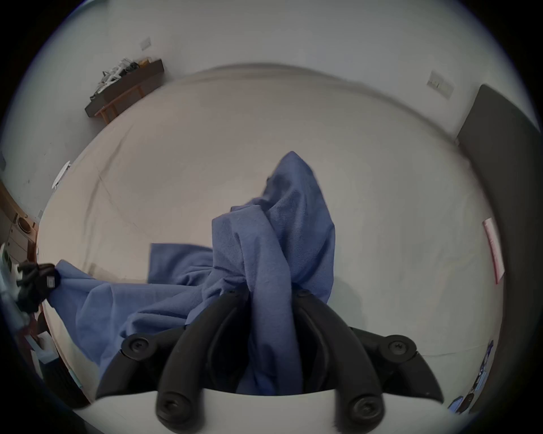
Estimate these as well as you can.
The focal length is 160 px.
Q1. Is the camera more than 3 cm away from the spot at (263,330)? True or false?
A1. true

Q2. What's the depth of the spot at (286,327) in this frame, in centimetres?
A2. The spot at (286,327) sits about 7.5 cm away.

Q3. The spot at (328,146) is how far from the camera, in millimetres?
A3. 282 mm from the camera.

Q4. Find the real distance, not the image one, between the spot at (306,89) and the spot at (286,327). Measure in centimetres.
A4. approx 70.1 cm

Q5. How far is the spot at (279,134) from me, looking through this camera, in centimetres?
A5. I'd say 29.6 cm.

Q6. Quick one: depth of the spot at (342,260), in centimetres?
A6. Somewhere near 17.4 cm.

